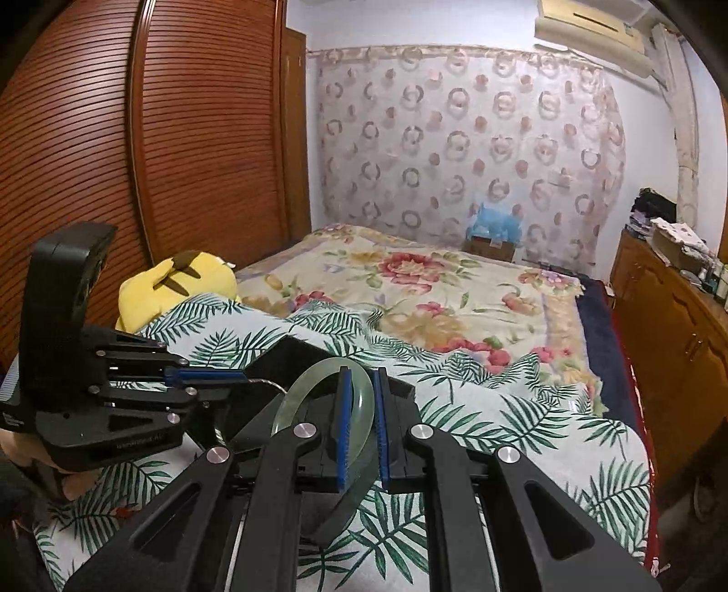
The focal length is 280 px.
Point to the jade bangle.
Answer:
[314,378]

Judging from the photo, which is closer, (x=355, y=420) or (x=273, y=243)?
(x=355, y=420)

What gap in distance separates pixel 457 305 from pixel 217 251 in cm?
93.4

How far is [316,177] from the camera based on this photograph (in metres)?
2.147

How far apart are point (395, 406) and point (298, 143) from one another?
220.6 cm

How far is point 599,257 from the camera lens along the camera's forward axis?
4.700ft

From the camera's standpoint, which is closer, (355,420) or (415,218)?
(355,420)

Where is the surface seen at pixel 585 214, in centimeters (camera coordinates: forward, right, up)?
(136.1, 149.5, 62.1)

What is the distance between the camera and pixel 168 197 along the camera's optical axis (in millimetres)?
728

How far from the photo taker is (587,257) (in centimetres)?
147.6

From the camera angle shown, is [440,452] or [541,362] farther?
[541,362]

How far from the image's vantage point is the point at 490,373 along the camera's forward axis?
603 mm

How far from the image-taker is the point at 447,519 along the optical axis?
0.046 m

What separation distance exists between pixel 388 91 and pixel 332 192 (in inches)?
37.82

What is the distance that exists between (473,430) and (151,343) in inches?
10.60

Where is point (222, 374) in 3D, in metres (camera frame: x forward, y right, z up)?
(0.174, -0.097, -0.046)

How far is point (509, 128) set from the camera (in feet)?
4.529

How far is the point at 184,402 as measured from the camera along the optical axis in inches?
5.03
